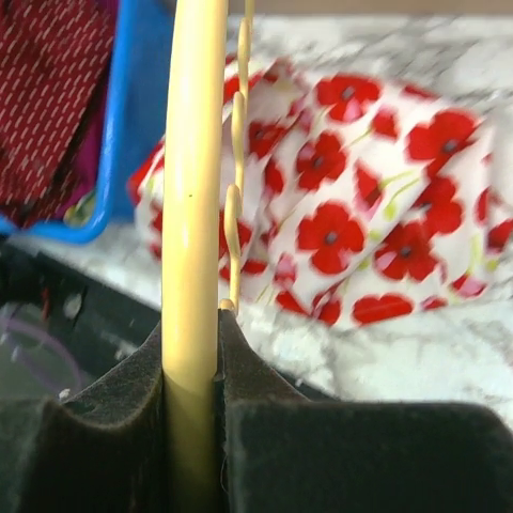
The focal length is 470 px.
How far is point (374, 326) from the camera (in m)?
0.45
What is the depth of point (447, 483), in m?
0.03
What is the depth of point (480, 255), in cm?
37.7
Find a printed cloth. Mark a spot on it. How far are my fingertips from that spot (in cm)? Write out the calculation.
Where the fingertips would meet: pixel (204, 318), depth: about 14.9 cm
Printed cloth: pixel (376, 223), depth: about 40.8 cm
Ahead = object depth - fingertip depth = 40.8 - 14.9 = 25.9 cm
Right of the fingertips: about 14.3 cm
Down from the fingertips: about -5.0 cm
Distance = sqrt(ahead^2 + right^2 + down^2) = sqrt(25.9^2 + 14.3^2 + (-5.0)^2) = 30.0 cm
